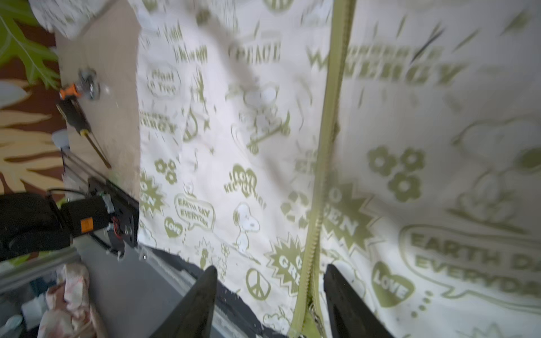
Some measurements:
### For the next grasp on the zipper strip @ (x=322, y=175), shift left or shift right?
Right.

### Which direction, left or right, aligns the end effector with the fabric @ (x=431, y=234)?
Right.

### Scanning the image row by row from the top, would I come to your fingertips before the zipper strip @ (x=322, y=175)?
No.

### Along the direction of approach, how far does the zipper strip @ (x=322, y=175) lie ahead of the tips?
2.6 in.

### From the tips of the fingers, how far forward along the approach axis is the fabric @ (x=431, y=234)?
1.0 in.

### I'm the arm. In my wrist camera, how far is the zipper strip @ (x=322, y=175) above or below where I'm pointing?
Up 0.7 in.

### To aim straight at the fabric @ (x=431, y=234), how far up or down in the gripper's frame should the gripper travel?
Up 0.1 in.

